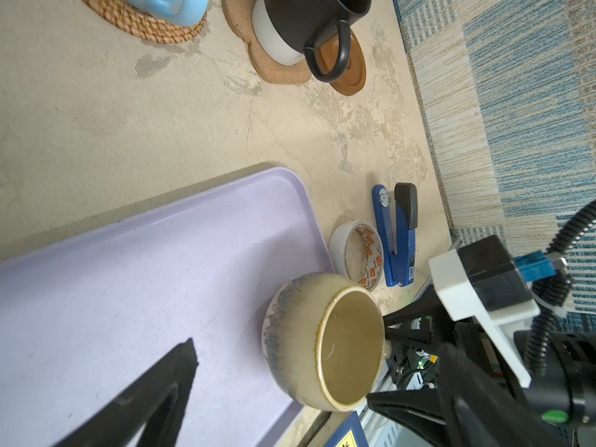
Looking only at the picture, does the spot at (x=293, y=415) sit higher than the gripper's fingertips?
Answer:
no
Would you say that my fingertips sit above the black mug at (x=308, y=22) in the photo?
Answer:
no
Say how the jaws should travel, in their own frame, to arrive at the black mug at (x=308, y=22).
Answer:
left by 0.3 centimetres, up by 13.5 centimetres, forward by 22.6 centimetres
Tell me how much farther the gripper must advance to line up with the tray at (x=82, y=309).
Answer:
5.9 centimetres
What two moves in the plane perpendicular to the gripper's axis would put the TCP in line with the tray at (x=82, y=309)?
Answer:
left by 14.9 centimetres, down by 3.5 centimetres
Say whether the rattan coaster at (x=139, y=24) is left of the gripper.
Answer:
yes
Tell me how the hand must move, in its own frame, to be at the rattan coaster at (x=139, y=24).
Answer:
left by 13.8 centimetres, up by 12.7 centimetres, forward by 18.4 centimetres
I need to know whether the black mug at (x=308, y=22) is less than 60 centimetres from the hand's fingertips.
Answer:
yes
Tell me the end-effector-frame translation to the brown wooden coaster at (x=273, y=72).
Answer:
left by 4.3 centimetres, up by 9.7 centimetres, forward by 26.5 centimetres
